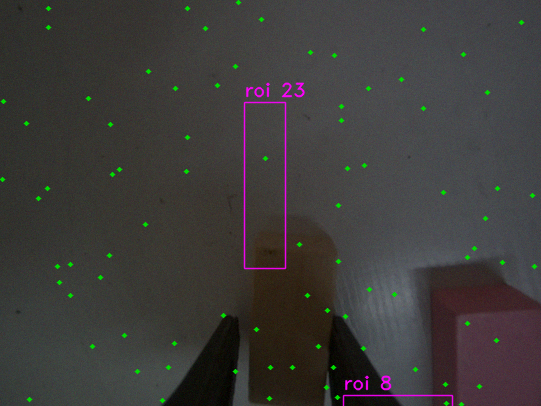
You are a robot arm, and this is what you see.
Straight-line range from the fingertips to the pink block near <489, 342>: 0.072 metres.
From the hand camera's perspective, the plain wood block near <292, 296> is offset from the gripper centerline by 0.026 metres up.
